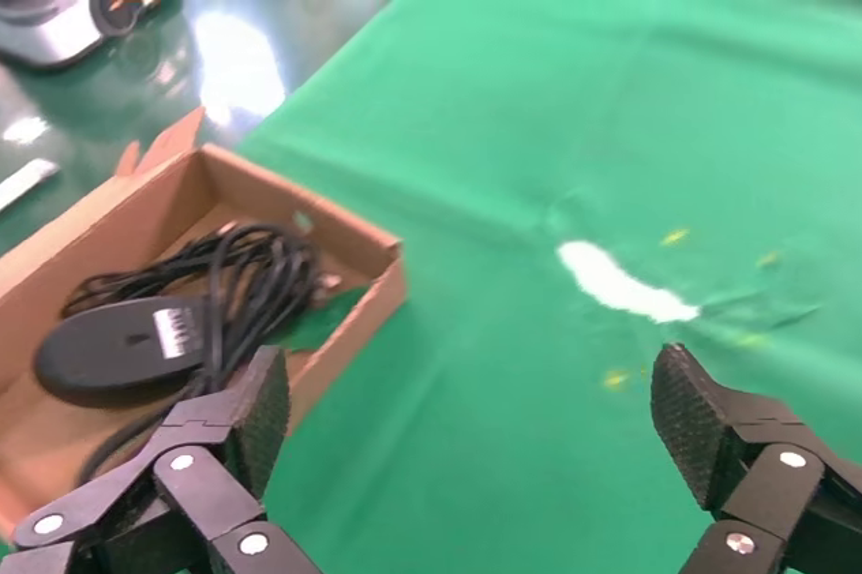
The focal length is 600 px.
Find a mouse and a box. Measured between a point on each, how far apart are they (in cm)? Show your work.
Mouse: pixel (115, 348), depth ≈ 33.6 cm
Box: pixel (363, 304), depth ≈ 34.2 cm
Offset in the image plane ≈ 14.3 cm
Depth offset = 34.2 - 33.6 = 0.6 cm
Total distance = √(offset in the image plane² + depth offset²) = √(14.3² + 0.6²) = 14.3 cm
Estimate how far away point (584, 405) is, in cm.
35.0
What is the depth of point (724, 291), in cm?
38.9
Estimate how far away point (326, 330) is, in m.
0.38
